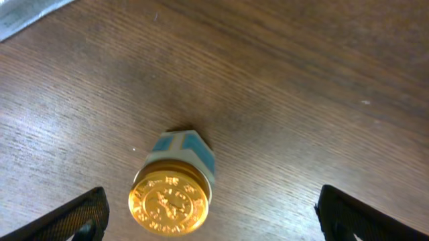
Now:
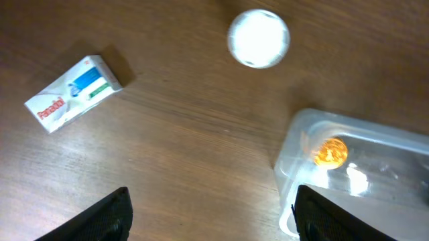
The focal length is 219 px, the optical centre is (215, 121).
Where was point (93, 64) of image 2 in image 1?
out of view
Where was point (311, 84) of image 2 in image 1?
out of view
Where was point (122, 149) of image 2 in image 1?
[121, 123]
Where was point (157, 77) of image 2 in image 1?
out of view
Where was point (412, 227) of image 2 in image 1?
out of view
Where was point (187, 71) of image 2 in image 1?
out of view
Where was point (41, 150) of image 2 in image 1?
out of view
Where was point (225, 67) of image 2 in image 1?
out of view
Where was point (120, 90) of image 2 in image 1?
out of view
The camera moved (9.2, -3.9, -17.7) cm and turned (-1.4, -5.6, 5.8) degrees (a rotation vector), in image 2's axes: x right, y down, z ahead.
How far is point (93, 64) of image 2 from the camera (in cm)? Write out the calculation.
Match in image 1: out of view, so can't triangulate
Depth by eye ≈ 26.0 cm
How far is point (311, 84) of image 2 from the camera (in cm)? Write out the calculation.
Match in image 1: out of view, so can't triangulate
Depth by eye ≈ 27.6 cm
